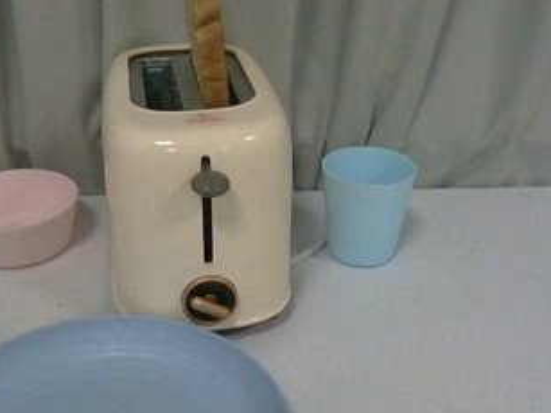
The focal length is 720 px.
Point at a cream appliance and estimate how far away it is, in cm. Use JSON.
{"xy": [196, 173], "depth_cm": 44.1}
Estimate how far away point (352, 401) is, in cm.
46.4
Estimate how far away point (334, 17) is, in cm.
60.6
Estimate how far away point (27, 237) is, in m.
0.589
